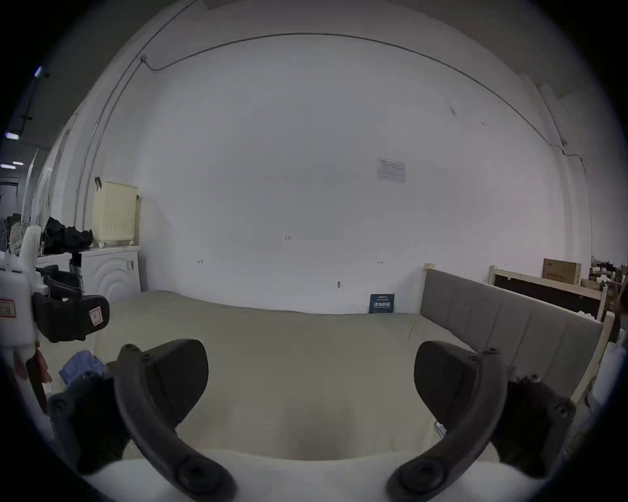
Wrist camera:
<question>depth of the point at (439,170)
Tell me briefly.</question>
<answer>Approximately 1133mm.</answer>
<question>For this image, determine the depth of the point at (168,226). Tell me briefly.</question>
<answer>Somewhere near 1138mm.</answer>
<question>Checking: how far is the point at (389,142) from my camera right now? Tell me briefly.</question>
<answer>That's 1118mm.</answer>
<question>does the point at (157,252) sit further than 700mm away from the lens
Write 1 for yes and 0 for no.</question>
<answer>1</answer>
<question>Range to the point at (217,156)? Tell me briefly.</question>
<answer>1107mm or so.</answer>
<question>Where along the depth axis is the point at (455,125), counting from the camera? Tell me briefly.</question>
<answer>It's roughly 1098mm from the lens.</answer>
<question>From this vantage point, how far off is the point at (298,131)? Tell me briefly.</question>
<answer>About 1104mm from the camera.</answer>
